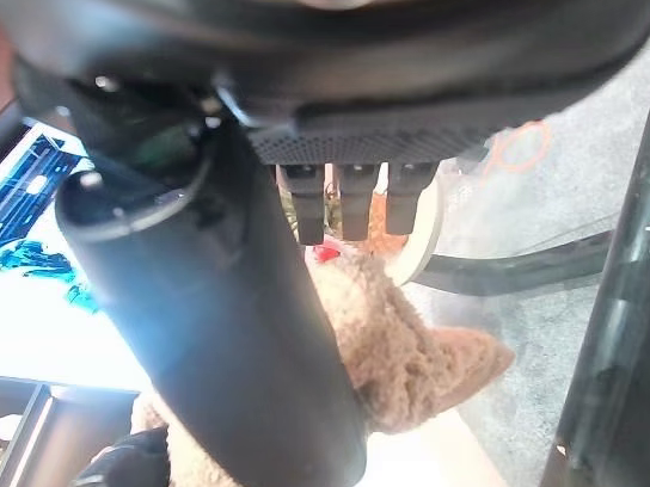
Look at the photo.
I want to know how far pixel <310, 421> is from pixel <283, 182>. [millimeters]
I'd say 73 mm.
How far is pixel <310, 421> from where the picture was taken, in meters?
Roughly 0.090 m.
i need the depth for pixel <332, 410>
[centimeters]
9.4 cm.
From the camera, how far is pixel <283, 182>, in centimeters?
About 11.9 cm.
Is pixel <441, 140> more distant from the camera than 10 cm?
no
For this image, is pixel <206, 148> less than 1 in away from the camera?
no
